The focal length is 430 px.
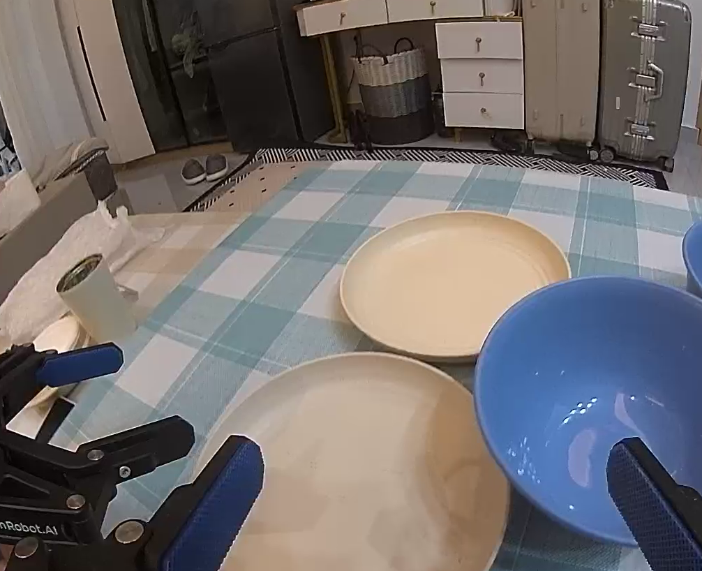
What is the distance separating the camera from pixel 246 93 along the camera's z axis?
88.55 inches

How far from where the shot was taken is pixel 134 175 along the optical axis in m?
2.904

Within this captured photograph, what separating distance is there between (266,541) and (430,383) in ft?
0.534

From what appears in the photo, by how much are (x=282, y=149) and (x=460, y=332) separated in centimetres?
222.8

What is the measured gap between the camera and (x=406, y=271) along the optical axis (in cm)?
44.5

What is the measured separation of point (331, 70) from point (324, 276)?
2022 mm

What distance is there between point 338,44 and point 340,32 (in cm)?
7.2

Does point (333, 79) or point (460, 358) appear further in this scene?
point (333, 79)

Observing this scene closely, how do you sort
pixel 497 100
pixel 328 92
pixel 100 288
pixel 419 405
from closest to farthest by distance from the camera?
pixel 419 405, pixel 100 288, pixel 497 100, pixel 328 92

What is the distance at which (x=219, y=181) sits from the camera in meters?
2.240

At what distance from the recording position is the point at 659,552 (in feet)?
0.210

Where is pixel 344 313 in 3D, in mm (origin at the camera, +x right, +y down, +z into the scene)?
(-7, 27, 427)

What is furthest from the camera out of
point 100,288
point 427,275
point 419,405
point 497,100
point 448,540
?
point 497,100

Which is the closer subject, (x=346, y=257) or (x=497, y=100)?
(x=346, y=257)

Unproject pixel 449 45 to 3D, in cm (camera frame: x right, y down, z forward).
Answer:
(38.4, -108.3, 166.8)

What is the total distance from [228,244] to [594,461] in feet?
1.726

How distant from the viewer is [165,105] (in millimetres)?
2729

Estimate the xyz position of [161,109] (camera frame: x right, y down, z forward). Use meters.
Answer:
(-1.447, -1.294, 2.765)

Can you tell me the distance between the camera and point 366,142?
2194 mm

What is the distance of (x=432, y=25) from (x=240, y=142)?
4.343ft

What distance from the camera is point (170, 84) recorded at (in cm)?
257.8

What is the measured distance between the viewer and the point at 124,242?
0.870m

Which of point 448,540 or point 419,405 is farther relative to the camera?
point 419,405
